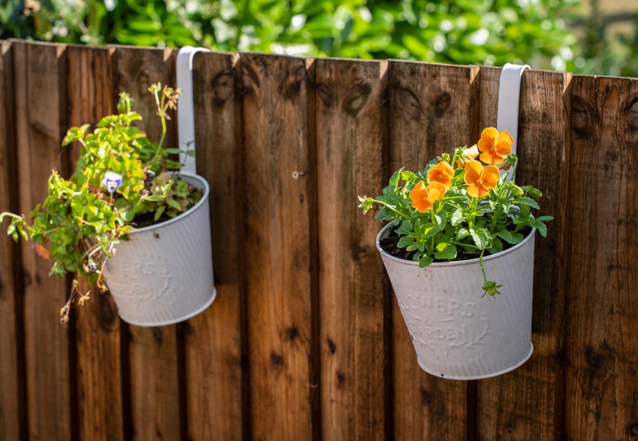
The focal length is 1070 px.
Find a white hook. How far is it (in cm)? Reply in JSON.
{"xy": [187, 104], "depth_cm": 134.0}
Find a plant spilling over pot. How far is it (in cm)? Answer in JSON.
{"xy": [460, 206], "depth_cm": 104.6}
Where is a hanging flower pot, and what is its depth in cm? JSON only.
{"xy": [463, 257], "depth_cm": 104.6}
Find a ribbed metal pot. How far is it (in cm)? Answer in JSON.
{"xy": [465, 313], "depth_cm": 104.6}
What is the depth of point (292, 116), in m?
1.29
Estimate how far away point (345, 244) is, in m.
1.28
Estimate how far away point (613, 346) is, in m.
1.10
